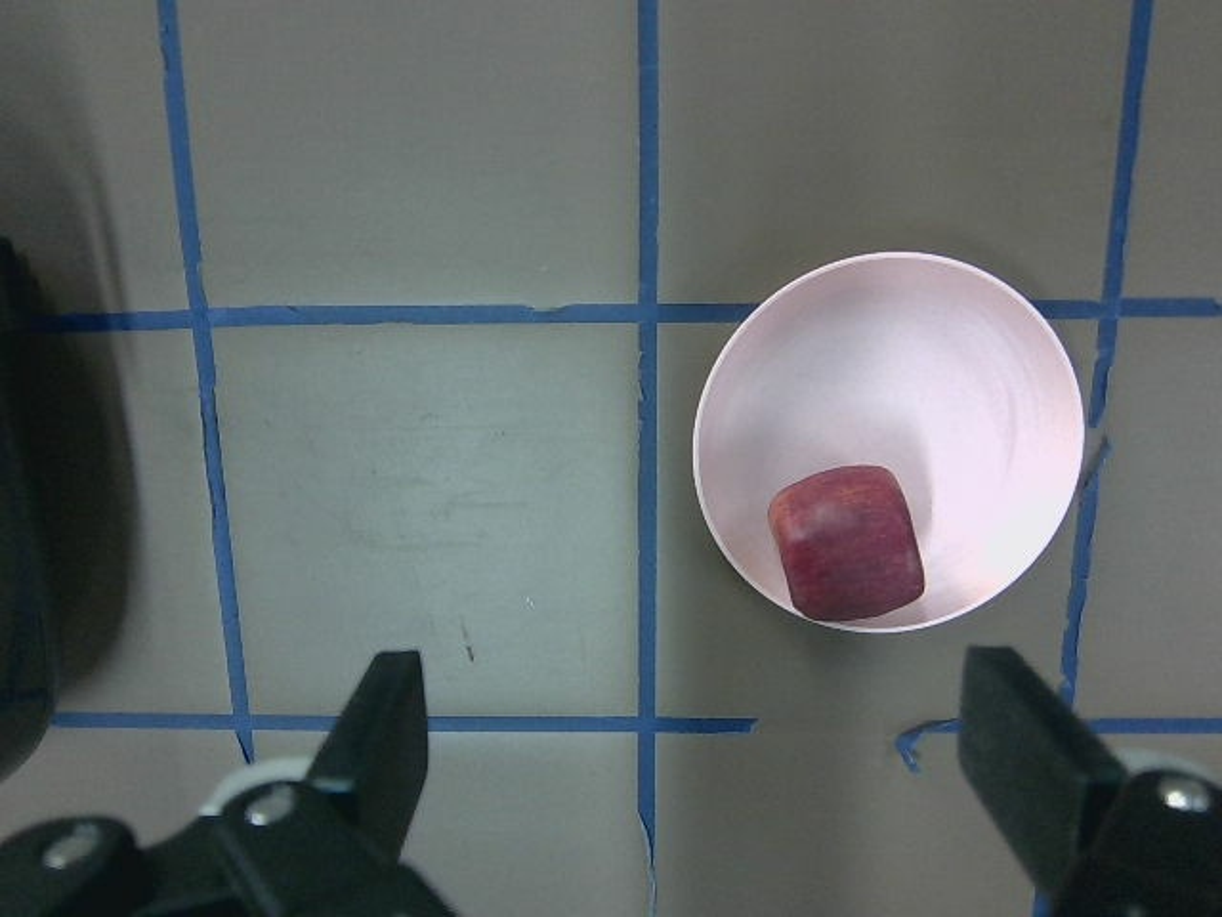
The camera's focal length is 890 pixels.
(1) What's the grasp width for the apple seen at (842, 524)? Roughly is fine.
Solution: Looks like 6 cm.
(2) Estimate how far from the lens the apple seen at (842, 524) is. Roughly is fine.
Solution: Somewhere near 41 cm.
